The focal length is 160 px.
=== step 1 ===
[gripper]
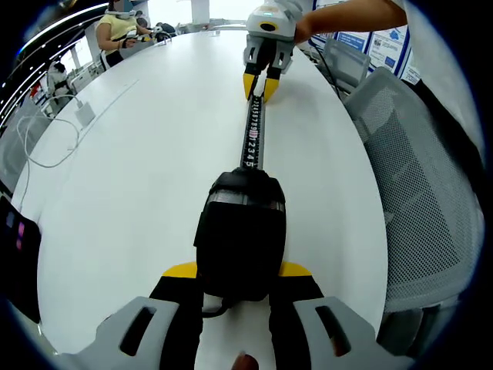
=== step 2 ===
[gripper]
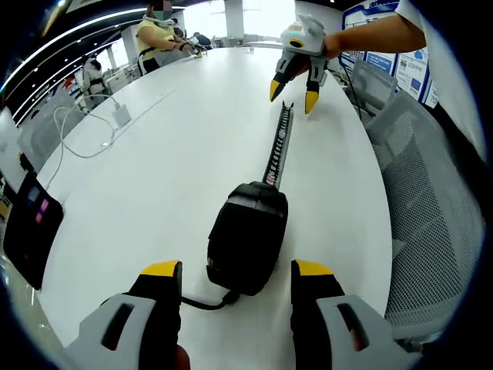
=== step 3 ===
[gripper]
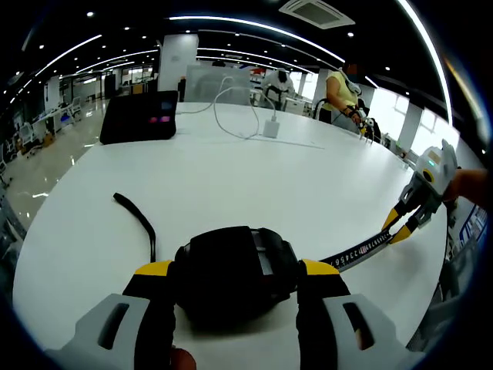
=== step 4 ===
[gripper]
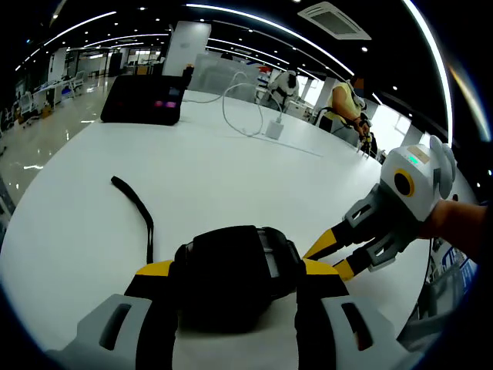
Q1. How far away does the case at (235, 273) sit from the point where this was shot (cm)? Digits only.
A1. 7.6

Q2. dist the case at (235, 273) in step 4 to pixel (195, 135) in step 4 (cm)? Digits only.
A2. 35.6

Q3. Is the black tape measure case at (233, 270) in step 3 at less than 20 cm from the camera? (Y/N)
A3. Y

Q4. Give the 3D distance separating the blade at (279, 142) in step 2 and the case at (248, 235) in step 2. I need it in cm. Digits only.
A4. 19.8

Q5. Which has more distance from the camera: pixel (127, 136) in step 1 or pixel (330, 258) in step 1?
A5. pixel (127, 136) in step 1

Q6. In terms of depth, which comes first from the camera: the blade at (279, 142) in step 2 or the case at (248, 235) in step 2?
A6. case

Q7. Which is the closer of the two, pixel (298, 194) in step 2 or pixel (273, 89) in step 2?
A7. pixel (298, 194) in step 2

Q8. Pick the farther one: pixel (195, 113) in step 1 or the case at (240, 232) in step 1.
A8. pixel (195, 113) in step 1

